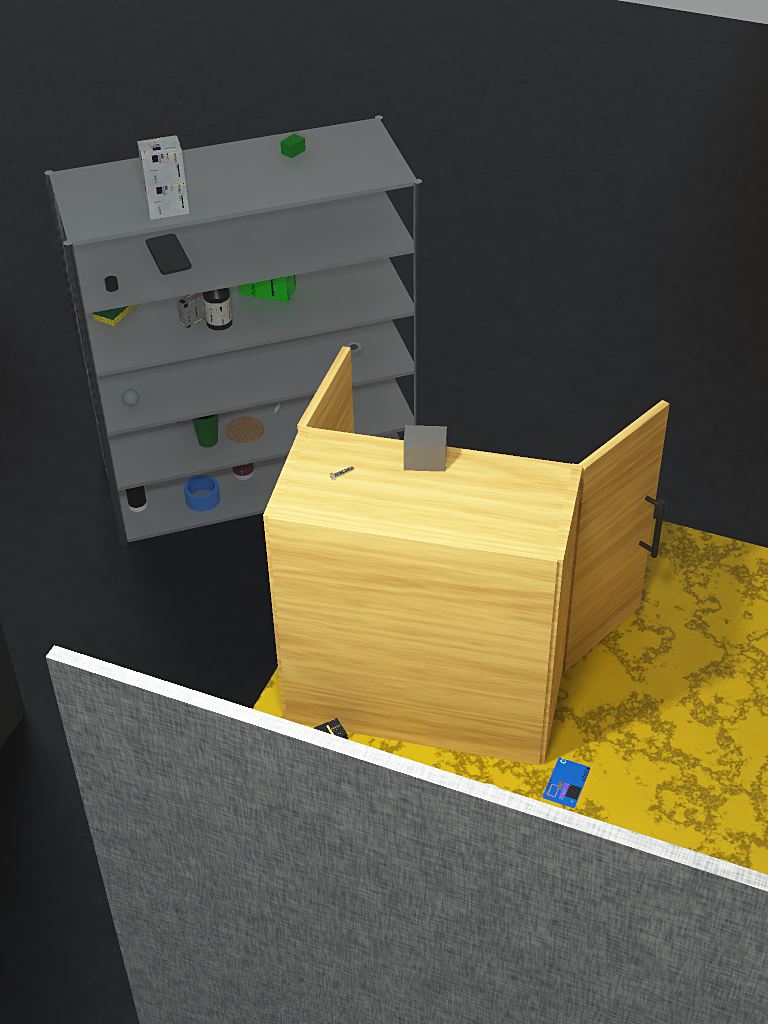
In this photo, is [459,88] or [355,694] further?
[459,88]

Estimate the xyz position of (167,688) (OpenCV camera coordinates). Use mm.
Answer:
(-257, 209, 1801)

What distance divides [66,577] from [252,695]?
2.137 feet

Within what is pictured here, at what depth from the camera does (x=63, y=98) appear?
229.39 inches

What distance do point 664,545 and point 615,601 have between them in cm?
25.7

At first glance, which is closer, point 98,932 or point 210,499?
point 98,932

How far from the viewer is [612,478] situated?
2356mm

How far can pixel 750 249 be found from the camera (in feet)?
16.433

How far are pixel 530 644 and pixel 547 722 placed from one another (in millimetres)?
182

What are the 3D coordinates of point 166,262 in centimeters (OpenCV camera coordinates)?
(-52.3, -60.0, 365.5)

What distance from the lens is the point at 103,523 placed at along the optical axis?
410.9 cm

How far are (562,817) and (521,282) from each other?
3.417 meters

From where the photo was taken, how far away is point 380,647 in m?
2.341

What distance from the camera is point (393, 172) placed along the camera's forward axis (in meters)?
3.597

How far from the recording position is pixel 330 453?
230.3cm

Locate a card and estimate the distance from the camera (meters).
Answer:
[566, 782], 2.424 meters

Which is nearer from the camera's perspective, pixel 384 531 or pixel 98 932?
pixel 384 531

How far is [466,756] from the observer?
246.6 centimetres
